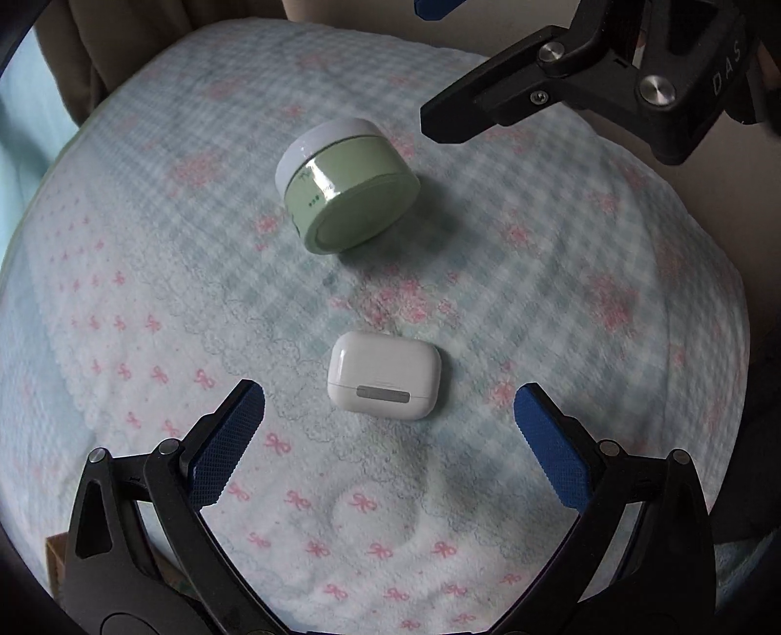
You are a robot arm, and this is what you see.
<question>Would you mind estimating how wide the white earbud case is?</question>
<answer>5.6 centimeters, roughly.</answer>
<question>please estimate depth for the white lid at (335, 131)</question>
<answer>Estimated at 12.7 centimeters.</answer>
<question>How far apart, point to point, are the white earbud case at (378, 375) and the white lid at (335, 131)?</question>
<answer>It comes to 12.2 centimeters.</answer>
